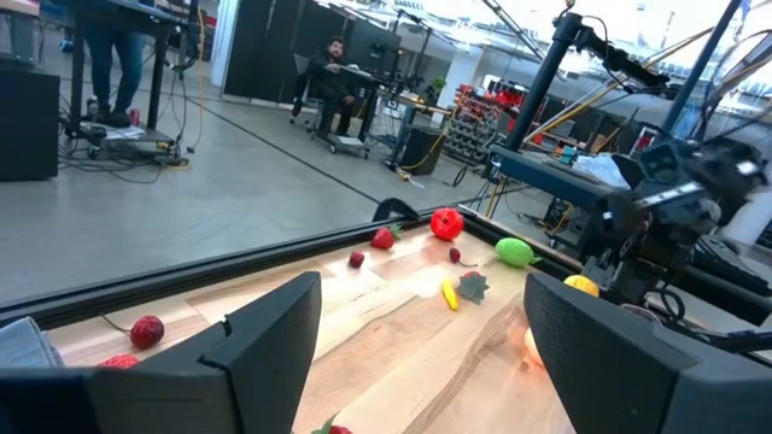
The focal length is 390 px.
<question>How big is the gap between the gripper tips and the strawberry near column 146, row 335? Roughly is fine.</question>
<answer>12 in</answer>
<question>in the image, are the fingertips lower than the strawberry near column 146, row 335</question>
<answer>nope</answer>
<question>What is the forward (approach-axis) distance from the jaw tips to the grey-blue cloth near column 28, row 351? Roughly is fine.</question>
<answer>4 in</answer>
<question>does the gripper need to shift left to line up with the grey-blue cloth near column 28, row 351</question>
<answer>yep</answer>
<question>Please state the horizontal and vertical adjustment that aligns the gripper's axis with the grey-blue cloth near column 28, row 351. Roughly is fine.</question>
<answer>9 in to the left, 4 in down</answer>
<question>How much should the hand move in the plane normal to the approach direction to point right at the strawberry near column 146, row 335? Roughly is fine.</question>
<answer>8 in to the left, 5 in down</answer>
